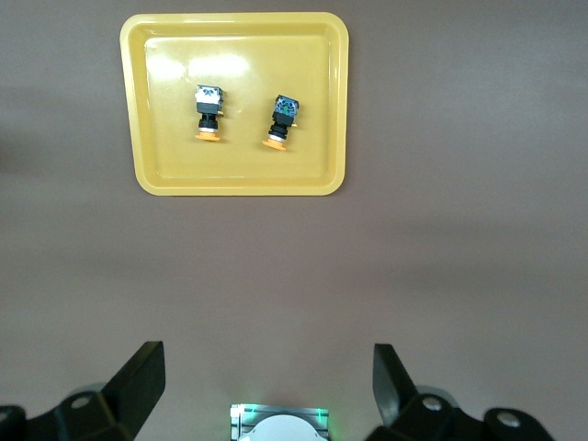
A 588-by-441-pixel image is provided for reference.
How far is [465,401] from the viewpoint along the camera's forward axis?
0.69m

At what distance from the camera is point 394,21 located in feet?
1.73

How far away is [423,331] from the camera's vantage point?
0.66 metres

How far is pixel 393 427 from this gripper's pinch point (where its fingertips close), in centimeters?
8.1

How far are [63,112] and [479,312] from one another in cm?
79.2

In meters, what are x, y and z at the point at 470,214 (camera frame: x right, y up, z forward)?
(0.295, 0.013, 0.598)

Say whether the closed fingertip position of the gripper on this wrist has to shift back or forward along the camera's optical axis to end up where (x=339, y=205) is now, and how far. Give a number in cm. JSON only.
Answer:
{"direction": "forward", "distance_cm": 43.6}

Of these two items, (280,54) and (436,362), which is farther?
(436,362)

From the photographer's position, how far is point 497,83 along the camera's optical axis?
54.6 centimetres

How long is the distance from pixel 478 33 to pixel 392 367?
0.58 metres

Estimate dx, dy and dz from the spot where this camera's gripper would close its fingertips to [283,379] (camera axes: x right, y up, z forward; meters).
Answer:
(-0.015, -0.247, 0.525)

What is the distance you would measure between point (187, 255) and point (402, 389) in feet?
1.84

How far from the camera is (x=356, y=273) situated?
2.066 feet

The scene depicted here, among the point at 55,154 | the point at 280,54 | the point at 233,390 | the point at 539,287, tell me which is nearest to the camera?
the point at 280,54

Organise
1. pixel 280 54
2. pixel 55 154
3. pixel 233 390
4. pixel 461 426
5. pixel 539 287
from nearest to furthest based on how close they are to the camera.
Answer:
pixel 461 426 < pixel 280 54 < pixel 55 154 < pixel 539 287 < pixel 233 390

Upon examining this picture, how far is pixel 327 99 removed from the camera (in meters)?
0.56

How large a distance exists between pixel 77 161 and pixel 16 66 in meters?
0.17

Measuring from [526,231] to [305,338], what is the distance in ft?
1.42

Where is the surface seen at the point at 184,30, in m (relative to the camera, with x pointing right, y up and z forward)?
(-0.169, 0.287, 0.530)

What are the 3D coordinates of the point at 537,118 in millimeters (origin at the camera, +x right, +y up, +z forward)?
(381, 163, 558)

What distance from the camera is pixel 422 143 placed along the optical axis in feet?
1.88

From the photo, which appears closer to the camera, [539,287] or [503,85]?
[503,85]

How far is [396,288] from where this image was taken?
0.64m

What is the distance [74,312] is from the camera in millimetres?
661

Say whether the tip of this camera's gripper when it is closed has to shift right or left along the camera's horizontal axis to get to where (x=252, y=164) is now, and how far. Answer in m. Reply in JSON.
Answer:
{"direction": "left", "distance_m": 0.062}

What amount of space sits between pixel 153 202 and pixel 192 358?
309 mm

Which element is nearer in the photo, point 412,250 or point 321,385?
point 412,250
